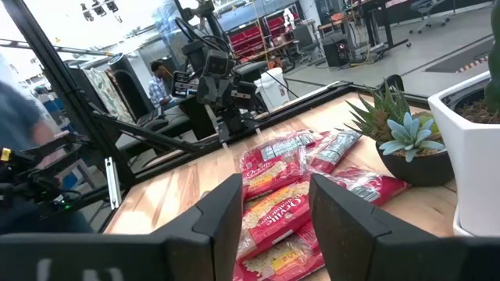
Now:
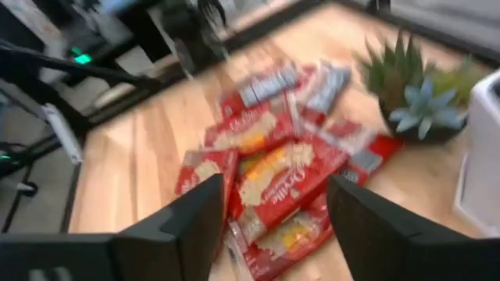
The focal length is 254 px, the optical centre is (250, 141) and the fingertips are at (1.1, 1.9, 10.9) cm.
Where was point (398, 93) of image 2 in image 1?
[385, 127]
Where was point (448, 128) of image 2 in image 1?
[434, 155]
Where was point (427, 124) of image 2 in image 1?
[413, 150]
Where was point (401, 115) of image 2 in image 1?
[387, 144]
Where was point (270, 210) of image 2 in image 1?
[263, 230]
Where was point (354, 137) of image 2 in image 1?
[356, 177]
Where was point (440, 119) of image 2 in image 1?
[424, 147]
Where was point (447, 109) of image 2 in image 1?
[430, 139]
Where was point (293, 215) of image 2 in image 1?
[285, 236]
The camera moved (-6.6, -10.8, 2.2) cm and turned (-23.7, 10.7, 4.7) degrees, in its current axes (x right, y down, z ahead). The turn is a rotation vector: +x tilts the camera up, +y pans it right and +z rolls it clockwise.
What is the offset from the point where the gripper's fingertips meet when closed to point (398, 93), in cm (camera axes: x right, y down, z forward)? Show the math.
Match in image 1: (385, 127)
Lens distortion: small
Without the rotation = (385, 127) rotated by (23.7, -10.7, -4.7) degrees = (335, 8)
Parallax in y = 8 - 93 = -85 px
Pixels from centre = 8 - 141 = -133 px
Depth = (focal length × move down - pixels from centre × move ahead) / parallax = (254 × (-10.8) - (-133) × 2.2) / (-85) = (-2743.2 - (-292.6)) / (-85) = -2450.6 / (-85) = 28.8 cm
Right of the camera ≈ 17.0 cm
Down from the camera ≈ -5.5 cm
Offset = (right, down, depth) - fingertips = (17.0, -5.5, 28.8) - (1.1, 1.9, 10.9) = (15.9, -7.4, 17.9) cm
Would closing now pinch that exact spot? no
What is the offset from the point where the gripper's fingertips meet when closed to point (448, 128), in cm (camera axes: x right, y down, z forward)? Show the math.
Match in image 1: (434, 155)
Lens distortion: small
Without the rotation = (434, 155) rotated by (23.7, -10.7, -4.7) degrees = (376, 37)
Parallax in y = 37 - 128 = -91 px
Pixels from centre = 37 - 141 = -104 px
Depth = (focal length × move down - pixels from centre × move ahead) / parallax = (254 × (-10.8) - (-104) × 2.2) / (-91) = (-2743.2 - (-228.8)) / (-91) = -2514.4 / (-91) = 27.6 cm
Right of the camera ≈ 21.7 cm
Down from the camera ≈ -1.4 cm
Offset = (right, down, depth) - fingertips = (21.7, -1.4, 27.6) - (1.1, 1.9, 10.9) = (20.6, -3.3, 16.7) cm
Would closing now pinch that exact spot? no
